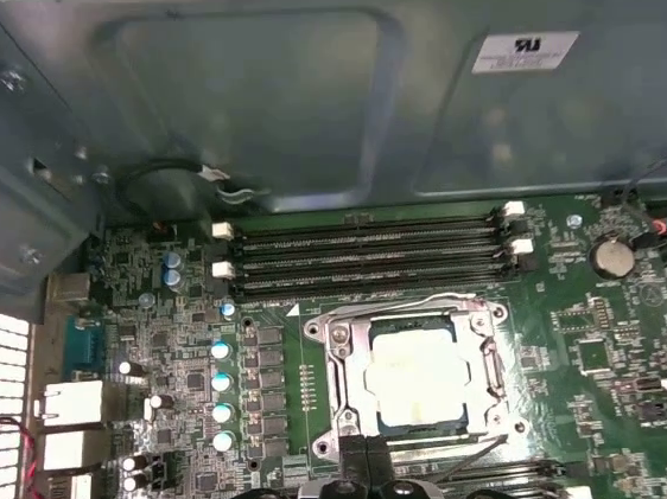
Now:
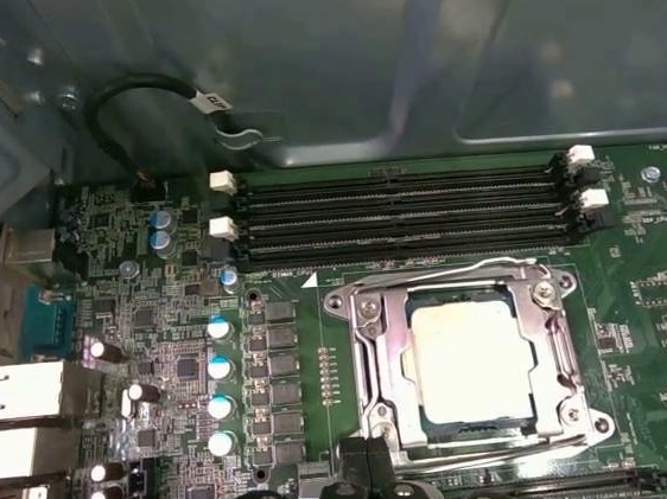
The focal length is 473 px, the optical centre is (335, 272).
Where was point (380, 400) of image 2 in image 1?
[347, 407]
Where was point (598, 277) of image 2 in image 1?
[526, 308]
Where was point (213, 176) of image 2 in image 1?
[214, 226]
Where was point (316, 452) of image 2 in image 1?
[297, 447]
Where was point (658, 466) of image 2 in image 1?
[559, 458]
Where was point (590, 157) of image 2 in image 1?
[520, 211]
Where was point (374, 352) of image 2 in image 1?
[343, 369]
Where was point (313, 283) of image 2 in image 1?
[296, 312]
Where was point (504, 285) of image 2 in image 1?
[449, 315]
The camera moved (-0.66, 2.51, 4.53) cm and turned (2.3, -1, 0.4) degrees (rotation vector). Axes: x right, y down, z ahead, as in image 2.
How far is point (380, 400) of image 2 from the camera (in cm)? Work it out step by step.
Match in image 1: (347, 407)
Lens distortion: small
Without the rotation = (347, 407) rotated by (-2.3, 1, -0.4) degrees = (356, 428)
Shift in y = 428 - 400 = 28 px
Pixels from centre = 428 - 272 = 156 px
Depth = (focal length × move down - pixels from centre × move ahead) / shift = (473 × 2.51 - 156 × 4.53) / 28 = (1187.23 - 706.68) / 28 = 480.55 / 28 = 17.2 cm
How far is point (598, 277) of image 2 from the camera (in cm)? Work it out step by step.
Match in image 1: (526, 308)
Lens distortion: small
Without the rotation = (526, 308) rotated by (-2.3, 1, -0.4) degrees = (537, 326)
Shift in x = 537 - 598 = -61 px
Pixels from centre = 537 - 335 = 202 px
Depth = (focal length × move right - pixels from centre × move ahead) / shift = (473 × (-0.66) - 202 × 4.53) / (-61) = (-312.18 - 915.06) / (-61) = -1227.24 / (-61) = 20.1 cm
